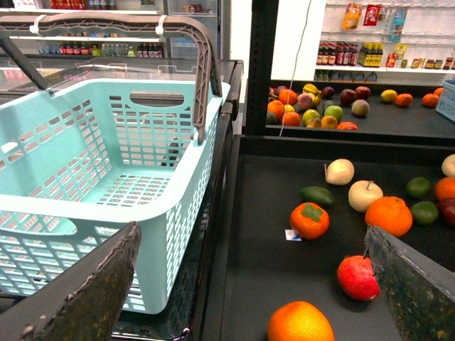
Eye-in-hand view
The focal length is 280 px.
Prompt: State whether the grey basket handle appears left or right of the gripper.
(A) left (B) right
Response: A

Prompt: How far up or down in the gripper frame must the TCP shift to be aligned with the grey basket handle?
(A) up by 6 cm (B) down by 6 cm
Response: A

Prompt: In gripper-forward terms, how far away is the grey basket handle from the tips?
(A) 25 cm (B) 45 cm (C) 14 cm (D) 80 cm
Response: A

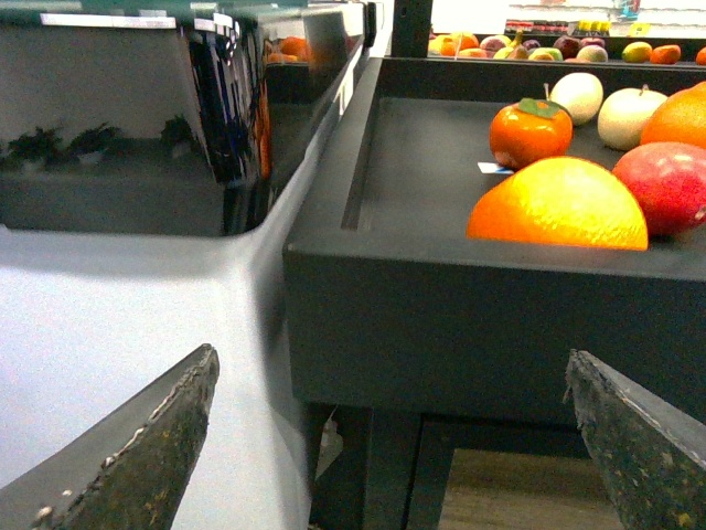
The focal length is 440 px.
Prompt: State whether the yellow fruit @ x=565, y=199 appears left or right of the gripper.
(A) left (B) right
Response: B

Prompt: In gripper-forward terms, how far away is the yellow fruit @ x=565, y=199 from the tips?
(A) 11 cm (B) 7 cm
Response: A

